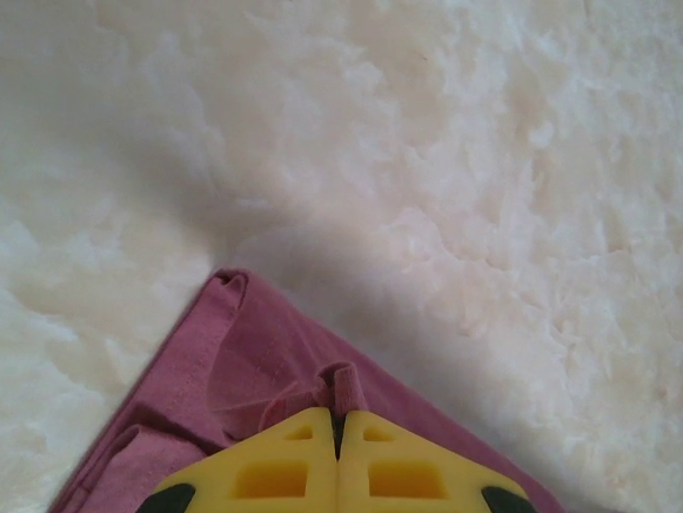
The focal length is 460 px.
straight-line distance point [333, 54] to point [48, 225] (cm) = 14.0
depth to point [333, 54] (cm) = 21.5
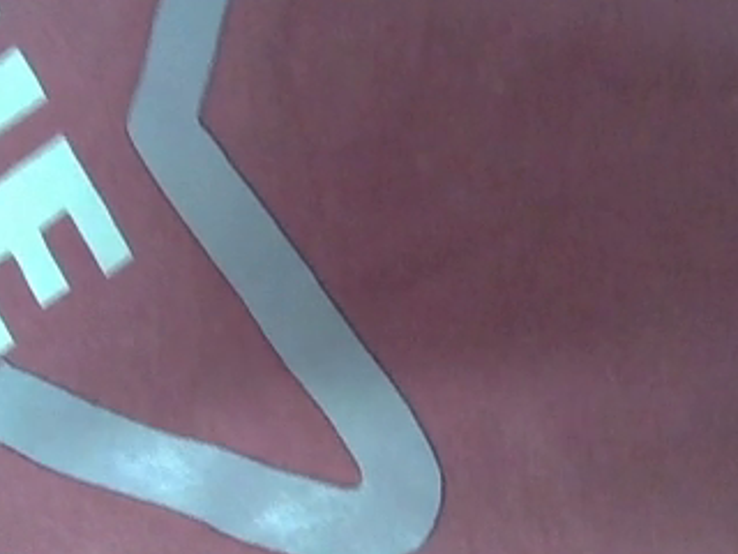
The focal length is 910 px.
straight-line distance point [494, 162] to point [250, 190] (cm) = 3.7
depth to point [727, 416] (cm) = 12.4
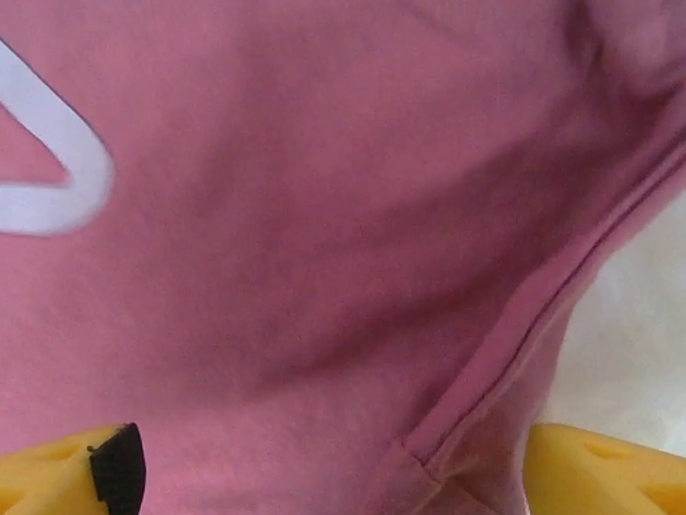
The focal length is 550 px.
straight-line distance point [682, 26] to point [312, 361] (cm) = 11.1
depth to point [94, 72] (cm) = 13.4
